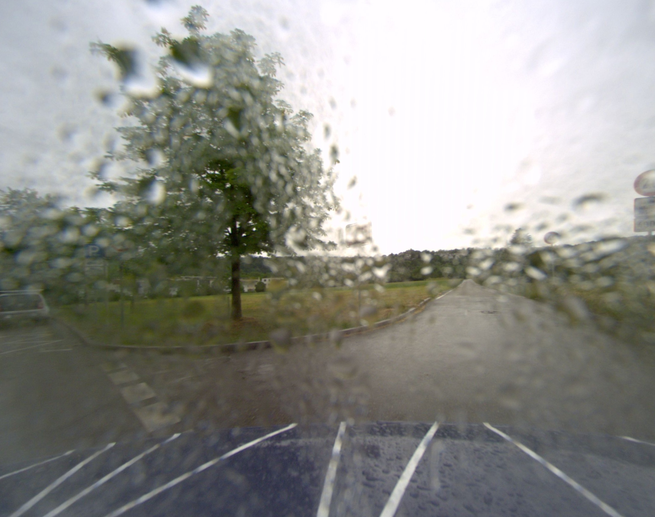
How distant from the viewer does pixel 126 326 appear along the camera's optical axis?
408 inches

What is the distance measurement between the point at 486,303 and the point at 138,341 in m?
11.7

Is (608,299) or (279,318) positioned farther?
(279,318)

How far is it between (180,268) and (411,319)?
20.9ft

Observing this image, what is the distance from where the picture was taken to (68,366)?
19.8 feet

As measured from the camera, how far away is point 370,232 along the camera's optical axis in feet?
25.1

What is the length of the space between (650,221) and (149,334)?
1320 centimetres

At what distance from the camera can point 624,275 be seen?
202ft

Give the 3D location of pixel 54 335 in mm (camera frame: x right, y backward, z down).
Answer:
(-9748, -10390, 2773)

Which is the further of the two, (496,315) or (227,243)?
(227,243)

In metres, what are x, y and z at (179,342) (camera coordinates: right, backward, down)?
(-3.84, -7.31, 2.21)

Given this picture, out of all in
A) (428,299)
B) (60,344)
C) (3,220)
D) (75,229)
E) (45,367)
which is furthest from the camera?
(3,220)

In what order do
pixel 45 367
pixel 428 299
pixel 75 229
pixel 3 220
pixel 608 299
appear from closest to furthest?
pixel 45 367
pixel 608 299
pixel 428 299
pixel 75 229
pixel 3 220

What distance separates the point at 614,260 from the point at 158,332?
94558 millimetres

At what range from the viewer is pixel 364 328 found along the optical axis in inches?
274

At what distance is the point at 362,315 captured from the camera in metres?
9.09

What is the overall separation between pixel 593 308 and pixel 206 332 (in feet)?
36.7

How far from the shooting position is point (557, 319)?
6813mm

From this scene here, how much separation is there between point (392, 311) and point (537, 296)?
9402 mm

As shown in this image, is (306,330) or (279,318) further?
(279,318)

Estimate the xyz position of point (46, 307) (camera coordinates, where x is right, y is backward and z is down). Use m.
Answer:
(-12.52, -13.11, 2.26)

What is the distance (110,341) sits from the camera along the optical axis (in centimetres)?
792

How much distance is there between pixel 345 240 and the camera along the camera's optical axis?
8.19 m
